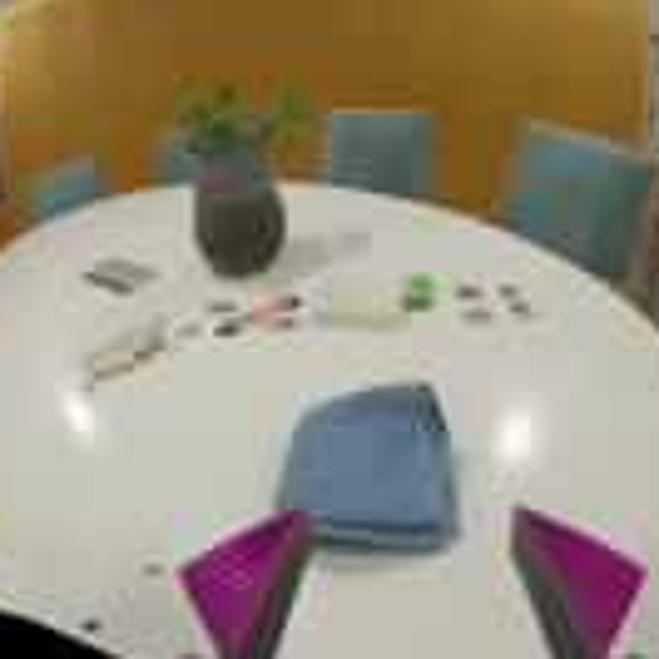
[request] how far away is the surface at (522,106) from the camera in this shot
[reply] roughly 217.5 cm
[request] Give the range difference of the surface at (557,230) relative to the surface at (507,478).
[reply] roughly 74.4 cm
[request] Measure the surface at (557,230) to the surface at (507,478), straight line.
[reply] roughly 101.5 cm
[request] Check whether the distance from the camera to the surface at (478,156) is below 100 cm.
[reply] nope
[request] What depth does the camera see the surface at (636,497) at?
[reply] roughly 37.2 cm
